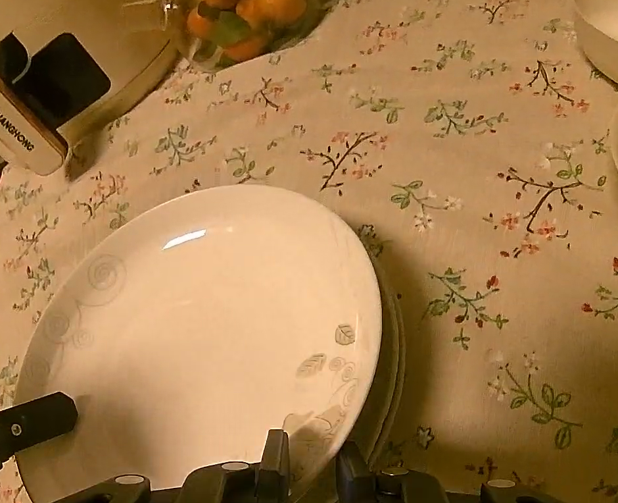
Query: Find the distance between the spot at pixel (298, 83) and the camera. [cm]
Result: Estimated at 35.6 cm.
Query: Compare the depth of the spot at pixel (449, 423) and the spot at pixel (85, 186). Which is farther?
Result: The spot at pixel (85, 186) is more distant.
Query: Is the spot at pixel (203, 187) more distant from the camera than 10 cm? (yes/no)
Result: Yes
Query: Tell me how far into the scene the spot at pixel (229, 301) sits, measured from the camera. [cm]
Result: Depth: 20.3 cm.
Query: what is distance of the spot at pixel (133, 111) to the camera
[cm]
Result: It's 42.3 cm away.
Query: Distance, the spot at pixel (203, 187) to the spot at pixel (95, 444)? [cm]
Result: Around 19.4 cm.
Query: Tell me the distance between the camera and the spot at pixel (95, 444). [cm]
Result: Its depth is about 17.6 cm.
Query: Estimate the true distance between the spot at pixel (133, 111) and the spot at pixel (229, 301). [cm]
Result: It comes to 29.7 cm.
